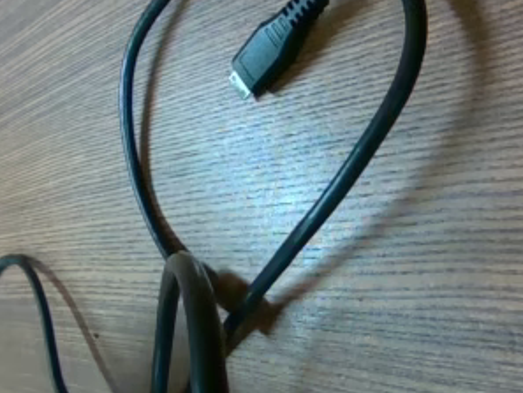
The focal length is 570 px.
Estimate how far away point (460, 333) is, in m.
0.16
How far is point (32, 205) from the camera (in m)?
0.33
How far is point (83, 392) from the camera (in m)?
0.30
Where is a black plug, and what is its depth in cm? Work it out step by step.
Location: (266, 53)
Edge pixels: (261, 24), (294, 57)
Span in pixels = √((294 − 261)² + (57 − 24)²) = 47 px
Physical span ≈ 1.6 cm
Depth = focal length × physical span ÷ span in pixels = 570 × 1.6 ÷ 47 = 19.4 cm
